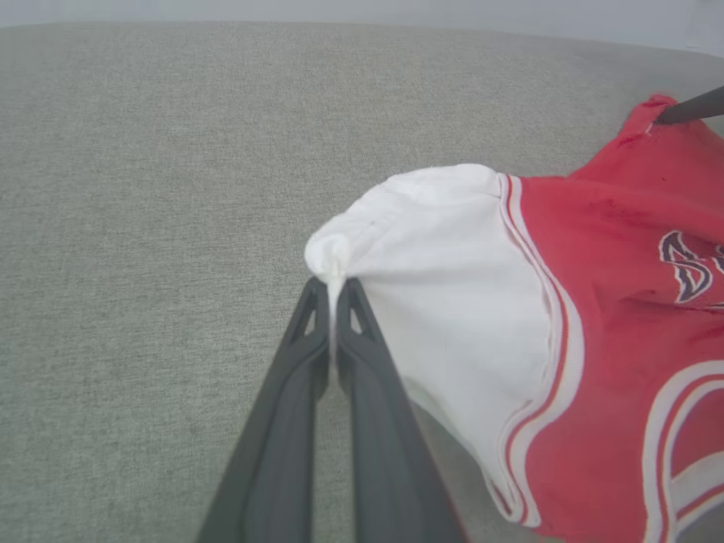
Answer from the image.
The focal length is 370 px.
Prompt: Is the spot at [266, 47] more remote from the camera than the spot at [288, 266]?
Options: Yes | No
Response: Yes

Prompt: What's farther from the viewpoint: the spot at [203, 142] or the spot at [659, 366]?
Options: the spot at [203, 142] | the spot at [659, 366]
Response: the spot at [203, 142]

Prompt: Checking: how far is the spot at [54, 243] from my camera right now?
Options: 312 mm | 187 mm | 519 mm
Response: 187 mm

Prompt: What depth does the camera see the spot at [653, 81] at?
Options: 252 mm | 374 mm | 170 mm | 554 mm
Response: 374 mm

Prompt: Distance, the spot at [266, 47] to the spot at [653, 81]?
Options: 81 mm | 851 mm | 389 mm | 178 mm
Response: 389 mm

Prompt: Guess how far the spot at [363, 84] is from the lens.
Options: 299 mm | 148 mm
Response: 299 mm

